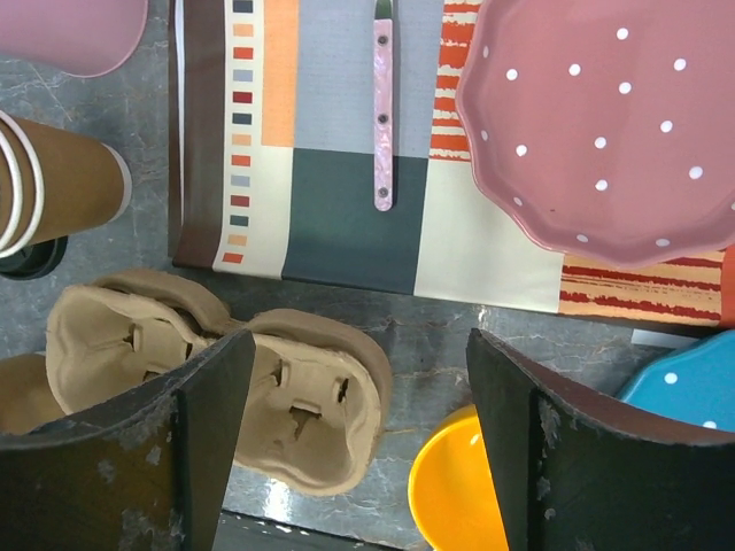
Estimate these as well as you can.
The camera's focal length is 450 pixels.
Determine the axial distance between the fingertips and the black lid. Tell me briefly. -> About 16 cm.
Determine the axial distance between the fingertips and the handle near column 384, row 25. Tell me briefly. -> About 21 cm.
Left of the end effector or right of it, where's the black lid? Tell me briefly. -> Left, that's it.
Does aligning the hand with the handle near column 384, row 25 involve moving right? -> Yes
